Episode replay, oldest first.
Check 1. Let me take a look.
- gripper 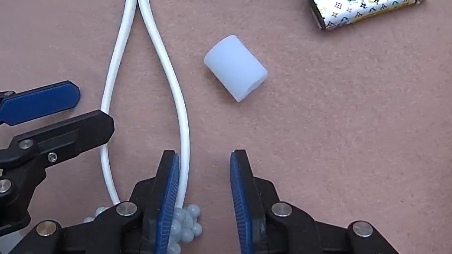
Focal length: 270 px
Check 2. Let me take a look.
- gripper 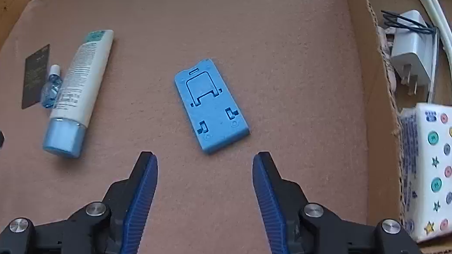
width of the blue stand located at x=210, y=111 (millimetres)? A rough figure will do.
37 mm
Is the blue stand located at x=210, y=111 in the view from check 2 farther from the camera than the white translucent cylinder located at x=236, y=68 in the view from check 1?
Yes
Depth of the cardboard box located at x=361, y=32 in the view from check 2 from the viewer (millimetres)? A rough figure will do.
172 mm
